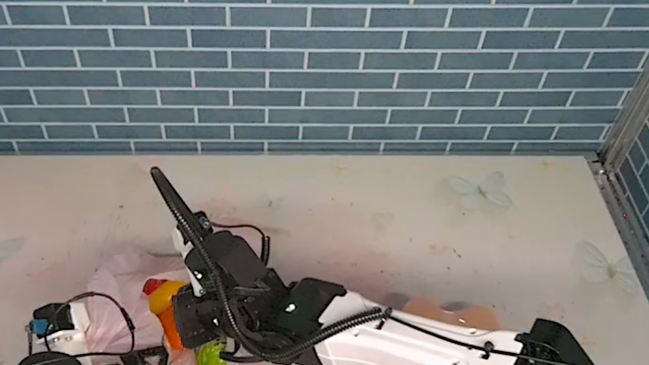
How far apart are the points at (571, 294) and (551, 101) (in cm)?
34.5
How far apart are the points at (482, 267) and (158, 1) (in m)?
0.655
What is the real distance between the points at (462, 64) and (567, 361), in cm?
71.7
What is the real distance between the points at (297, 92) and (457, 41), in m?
0.273
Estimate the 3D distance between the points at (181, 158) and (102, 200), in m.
0.171
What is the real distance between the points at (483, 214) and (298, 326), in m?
0.651
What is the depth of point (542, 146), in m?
1.270
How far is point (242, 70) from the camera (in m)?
1.129
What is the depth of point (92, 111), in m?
1.195
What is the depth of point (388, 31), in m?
1.070
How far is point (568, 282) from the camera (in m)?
1.072
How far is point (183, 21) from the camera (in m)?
1.057
